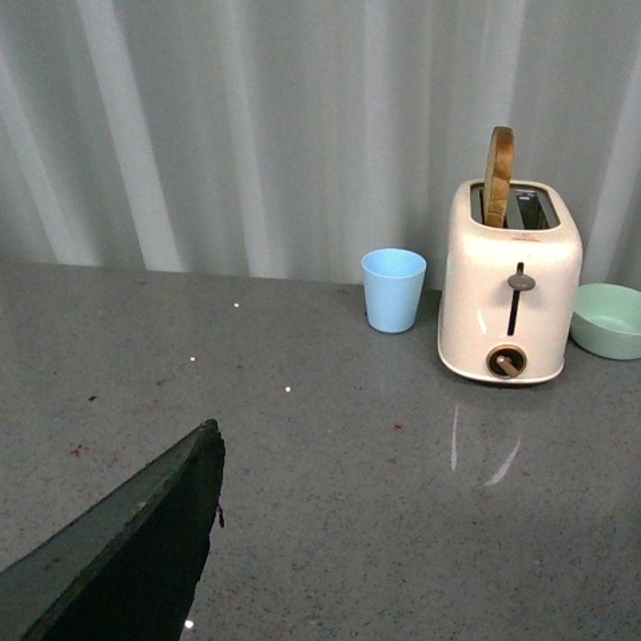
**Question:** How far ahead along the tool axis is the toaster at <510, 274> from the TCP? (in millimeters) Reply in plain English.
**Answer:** Measured along the approach axis, the fingertips are short of the toaster at <510, 274> by 371mm.

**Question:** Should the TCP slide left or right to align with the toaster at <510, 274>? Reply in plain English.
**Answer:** The toaster at <510, 274> lies to the gripper's right.

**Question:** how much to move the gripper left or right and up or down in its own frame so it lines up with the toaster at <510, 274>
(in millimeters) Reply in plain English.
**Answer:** Aligning the claw with the toaster at <510, 274> in the gripper's own frame takes 99mm right and 132mm down.

